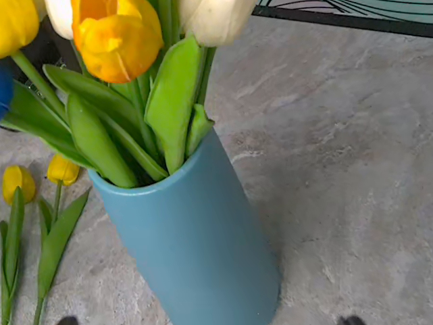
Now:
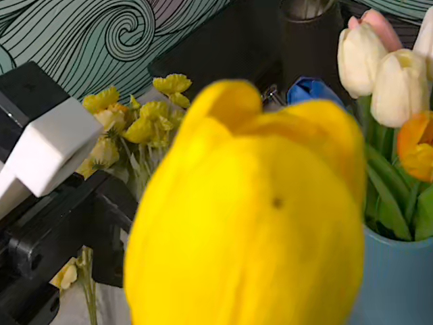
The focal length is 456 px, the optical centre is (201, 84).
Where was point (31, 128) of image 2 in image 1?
moved
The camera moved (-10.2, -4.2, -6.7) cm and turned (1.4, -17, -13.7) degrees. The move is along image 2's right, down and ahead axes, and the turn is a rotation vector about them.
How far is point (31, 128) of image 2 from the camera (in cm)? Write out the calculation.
Match in image 1: it moved, so can't triangulate
Depth by eye ≈ 18.6 cm
